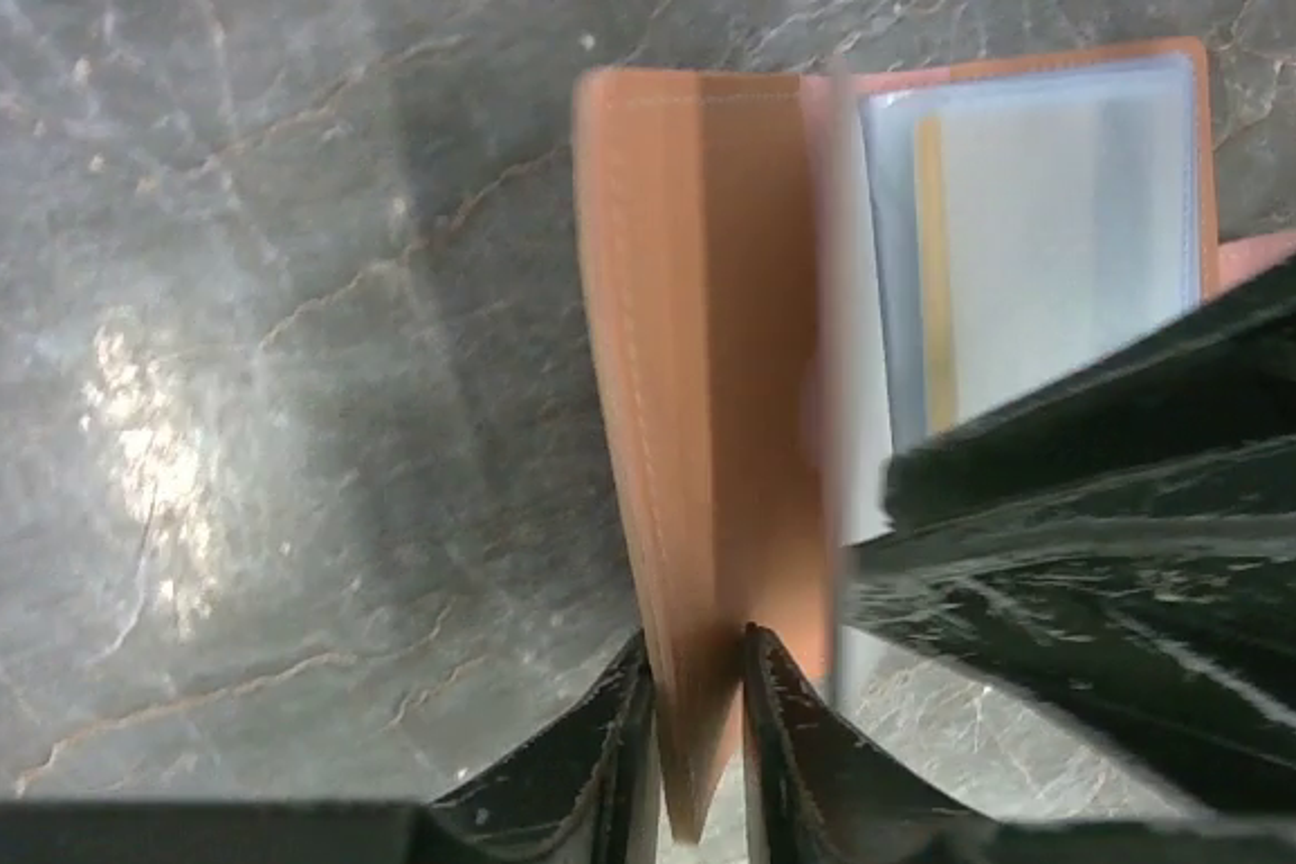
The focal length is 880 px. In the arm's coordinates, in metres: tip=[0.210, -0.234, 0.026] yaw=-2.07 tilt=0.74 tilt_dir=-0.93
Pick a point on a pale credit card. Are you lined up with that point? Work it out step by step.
Pale credit card: pixel (1036, 245)
Spot straight below the gripper: (700, 657)
Gap right in the picture ≈ 0.068 m
Gap up in the picture ≈ 0.070 m
Picture right, in the arm's axes = (cos(yaw), sin(yaw)) = (cos(-2.07), sin(-2.07)) = (-0.479, -0.878)
Picture up, in the arm's axes = (-sin(yaw), cos(yaw)) = (0.878, -0.479)
Move = gap right × picture right + gap up × picture up = 0.068 × (-0.479, -0.878) + 0.070 × (0.878, -0.479) = (0.029, -0.093) m
Goal = tip + move = (0.210, -0.234) + (0.029, -0.093) = (0.239, -0.327) m
Length of the move = √(0.029² + (-0.093)²) = 0.097 m
Lined up (within 0.02 m)? 0.097 ≥ 0.02, so no
